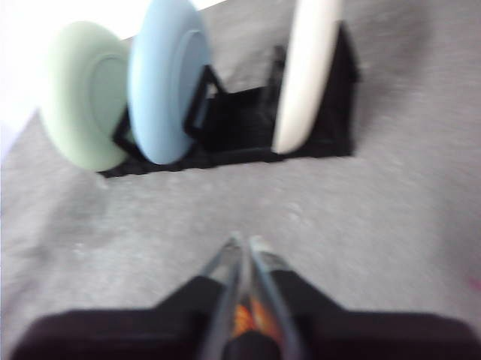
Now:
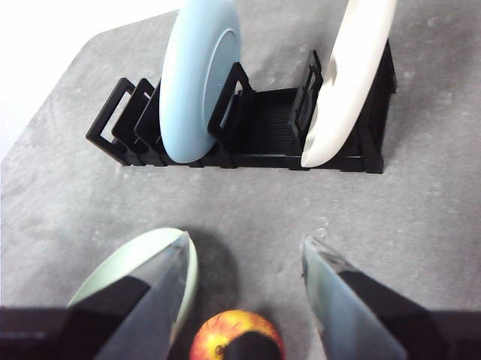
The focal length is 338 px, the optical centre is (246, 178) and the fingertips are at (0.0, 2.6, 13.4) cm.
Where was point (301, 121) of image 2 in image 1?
[271, 113]
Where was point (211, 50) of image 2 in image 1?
[176, 49]
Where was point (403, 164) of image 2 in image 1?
[368, 146]
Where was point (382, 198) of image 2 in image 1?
[349, 179]
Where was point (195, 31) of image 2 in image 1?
[158, 29]
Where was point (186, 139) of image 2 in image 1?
[159, 137]
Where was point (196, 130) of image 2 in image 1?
[170, 130]
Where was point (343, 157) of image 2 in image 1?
[314, 144]
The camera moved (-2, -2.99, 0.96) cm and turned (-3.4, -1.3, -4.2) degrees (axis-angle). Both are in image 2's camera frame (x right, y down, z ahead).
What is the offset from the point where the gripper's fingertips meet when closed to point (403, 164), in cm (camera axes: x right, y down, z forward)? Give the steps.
In image 1: (368, 146)
Lens distortion: small
With the camera's turn undone = (368, 146) rotated by (3.4, 1.3, 4.2) degrees = (380, 135)
Disparity in y = 135 − 164 = -29 px
Pixels from centre = 135 − 178 = -43 px
Depth = (focal length × move down − pixels from centre × move ahead) / disparity = (338 × (-2.99) − (-43) × 0.96) / (-29) = (-1010.62 − (-41.28)) / (-29) = -969.34 / (-29) = 33.4 cm
Right of the camera = (x − centre x) × depth / focal length = (403 − 246) × 33.4 / 338 = 15.5 cm
Down from the camera = (y − centre y) × depth / focal length = (164 − 178) × 33.4 / 338 = -1.4 cm
From the fingertips = (right, down, depth) − fingertips = (15.5, -1.4, 33.4) − (0.0, 2.6, 13.4) = (15.5, -4.0, 20.0) cm
If I closed now, would that point be between the fingertips? no
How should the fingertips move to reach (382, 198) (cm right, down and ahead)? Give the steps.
In image 1: (349, 179)
Lens distortion: small
With the camera's turn undone = (349, 179) rotated by (3.4, 1.3, 4.2) degrees = (358, 167)
Disparity in y = 167 − 198 = -31 px
Pixels from centre = 167 − 178 = -11 px
Depth = (focal length × move down − pixels from centre × move ahead) / disparity = (338 × (-2.99) − (-11) × 0.96) / (-31) = (-1010.62 − (-10.56)) / (-31) = -1000.06 / (-31) = 32.3 cm
Right of the camera = (x − centre x) × depth / focal length = (382 − 246) × 32.3 / 338 = 13.0 cm
Down from the camera = (y − centre y) × depth / focal length = (198 − 178) × 32.3 / 338 = 1.9 cm
From the fingertips = (right, down, depth) − fingertips = (13.0, 1.9, 32.3) − (0.0, 2.6, 13.4) = (13.0, -0.7, 18.9) cm
If I closed now, would that point be between the fingertips? no
